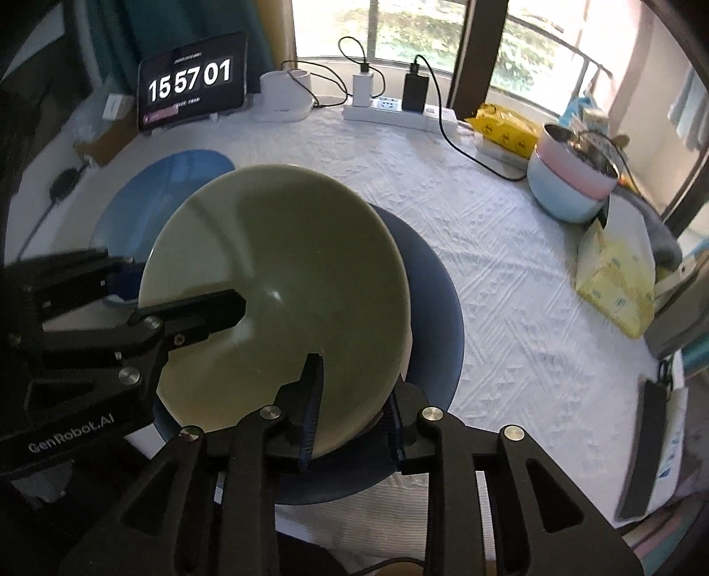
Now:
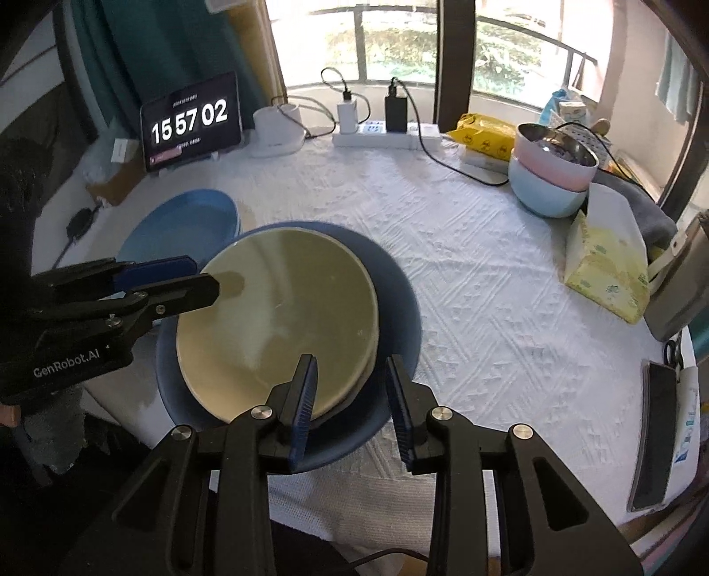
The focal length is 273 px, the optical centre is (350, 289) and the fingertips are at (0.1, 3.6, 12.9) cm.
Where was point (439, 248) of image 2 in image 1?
[456, 239]
